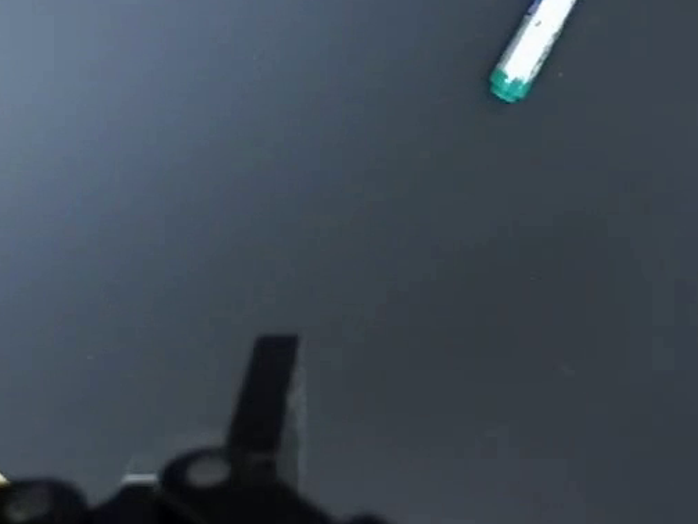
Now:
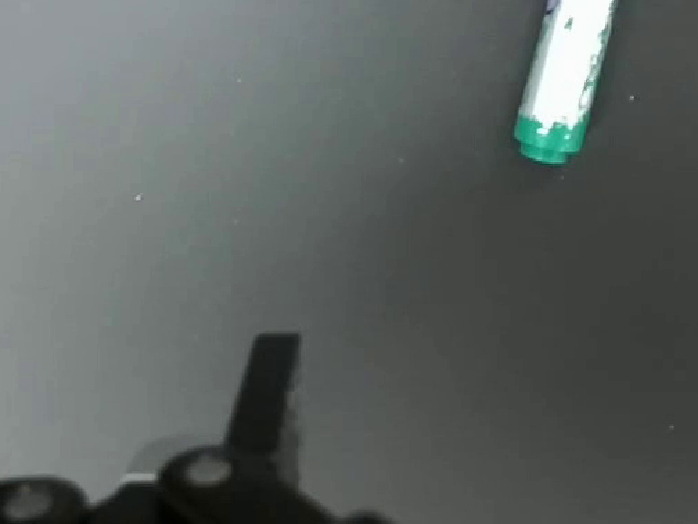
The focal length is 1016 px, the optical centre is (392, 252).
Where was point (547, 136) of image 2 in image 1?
[510, 84]
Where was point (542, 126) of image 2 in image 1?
[508, 78]
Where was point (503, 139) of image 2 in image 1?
[480, 81]
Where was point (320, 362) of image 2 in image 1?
[335, 188]
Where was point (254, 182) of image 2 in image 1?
[327, 67]
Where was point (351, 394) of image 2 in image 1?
[347, 213]
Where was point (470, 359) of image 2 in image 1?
[425, 208]
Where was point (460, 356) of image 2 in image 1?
[420, 205]
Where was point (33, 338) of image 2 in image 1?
[161, 130]
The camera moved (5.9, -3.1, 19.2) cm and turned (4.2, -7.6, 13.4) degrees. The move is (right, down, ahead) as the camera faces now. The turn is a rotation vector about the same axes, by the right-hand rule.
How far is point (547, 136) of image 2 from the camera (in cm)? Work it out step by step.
Same point in image 1: (510, 84)
Lens distortion: small
Without the rotation = (510, 84) rotated by (-4.2, 7.6, -13.4) degrees = (612, 118)
Disparity in x = 612 - 547 = 65 px
Pixels from centre = 612 - 392 = 220 px
Depth = (focal length * move right - pixels from centre * move ahead) / disparity = (1016 * 5.9 - 220 * 19.2) / 65 = (5994.4 - 4224) / 65 = 1770.4 / 65 = 27.2 cm
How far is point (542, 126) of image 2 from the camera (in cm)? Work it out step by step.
Same point in image 1: (508, 78)
Lens distortion: small
Without the rotation = (508, 78) rotated by (-4.2, 7.6, -13.4) degrees = (608, 112)
Disparity in x = 608 - 542 = 66 px
Pixels from centre = 608 - 392 = 216 px
Depth = (focal length * move right - pixels from centre * move ahead) / disparity = (1016 * 5.9 - 216 * 19.2) / 66 = (5994.4 - 4147.2) / 66 = 1847.2 / 66 = 28.0 cm
